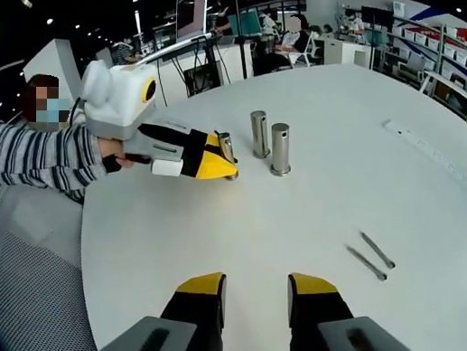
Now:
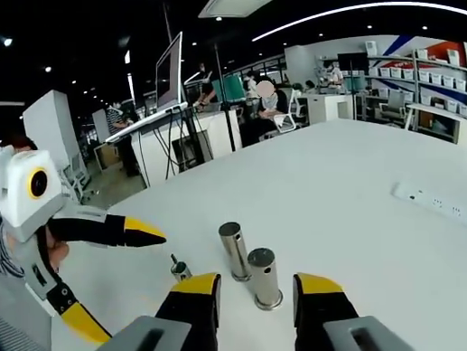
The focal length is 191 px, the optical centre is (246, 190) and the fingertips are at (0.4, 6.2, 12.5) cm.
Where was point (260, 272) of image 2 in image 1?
[278, 136]
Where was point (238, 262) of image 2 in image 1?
[261, 144]
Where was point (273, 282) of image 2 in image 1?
[286, 149]
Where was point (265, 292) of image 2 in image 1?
[278, 161]
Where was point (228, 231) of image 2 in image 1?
[257, 115]
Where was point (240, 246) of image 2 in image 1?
[264, 128]
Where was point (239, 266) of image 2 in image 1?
[261, 147]
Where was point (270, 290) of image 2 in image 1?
[282, 158]
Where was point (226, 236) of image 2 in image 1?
[255, 118]
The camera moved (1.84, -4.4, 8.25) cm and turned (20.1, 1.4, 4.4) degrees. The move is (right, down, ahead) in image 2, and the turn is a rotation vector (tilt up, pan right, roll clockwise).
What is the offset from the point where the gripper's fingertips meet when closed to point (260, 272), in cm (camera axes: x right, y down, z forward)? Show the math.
Match in image 1: (278, 136)
Lens distortion: too large to triangulate
Depth by eye ≈ 12.2 cm
Right of the camera ≈ 0.9 cm
Down from the camera ≈ 5.6 cm
Offset = (right, down, depth) - fingertips = (0.9, 5.6, 12.2) - (0.4, 6.2, 12.5) = (0.5, -0.6, -0.3) cm
Between the fingers? yes
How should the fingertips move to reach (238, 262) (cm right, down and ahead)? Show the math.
Match in image 1: (261, 144)
Lens distortion: too large to triangulate
Depth by eye ≈ 16.9 cm
Right of the camera ≈ -0.7 cm
Down from the camera ≈ 6.7 cm
Offset = (right, down, depth) - fingertips = (-0.7, 6.7, 16.9) - (0.4, 6.2, 12.5) = (-1.1, 0.5, 4.4) cm
Between the fingers? no
